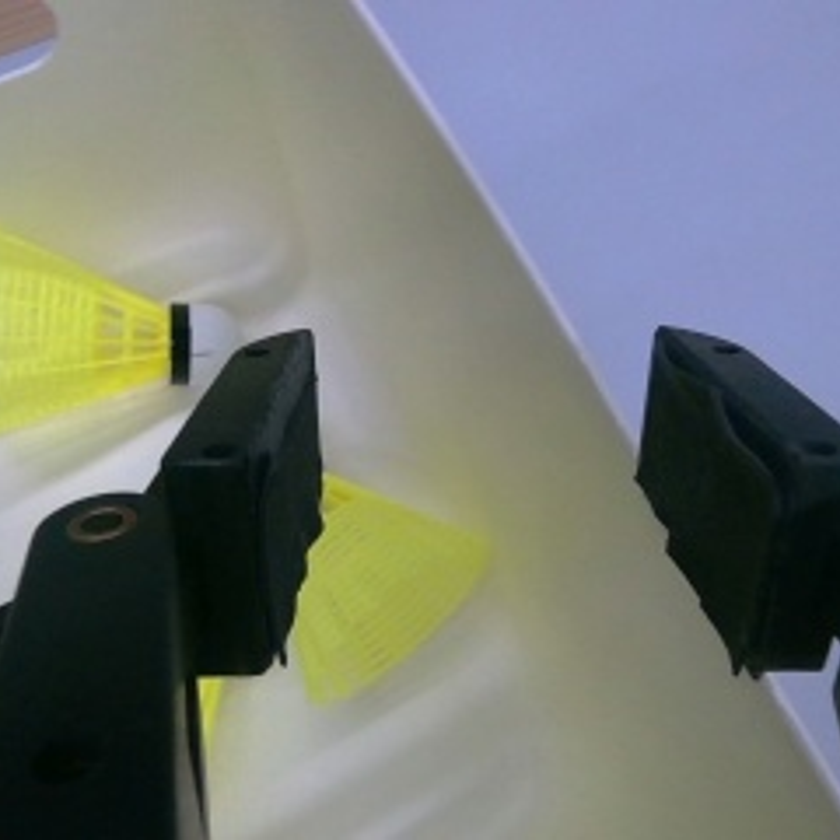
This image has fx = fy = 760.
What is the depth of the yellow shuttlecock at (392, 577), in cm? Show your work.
Real span ≈ 5.7 cm
Edge pixels: (367, 685), (409, 508)
Apparent span = √((409 − 367)² + (685 − 508)²) = 182 px
Depth = focal length × real span / apparent span = 760 × 5.7 / 182 = 23.8 cm
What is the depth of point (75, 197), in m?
0.238
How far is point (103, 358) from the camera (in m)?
0.228
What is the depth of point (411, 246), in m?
0.287
